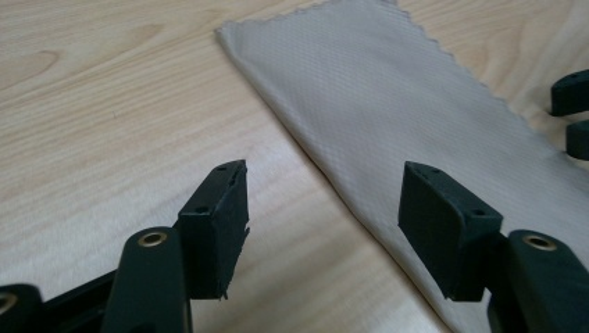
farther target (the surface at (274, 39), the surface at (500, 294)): The surface at (274, 39)
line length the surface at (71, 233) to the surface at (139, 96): 6.6 cm
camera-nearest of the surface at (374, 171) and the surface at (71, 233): The surface at (71, 233)
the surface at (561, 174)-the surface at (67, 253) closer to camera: The surface at (67, 253)
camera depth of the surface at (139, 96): 14.0 cm
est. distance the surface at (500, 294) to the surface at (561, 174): 13.9 cm
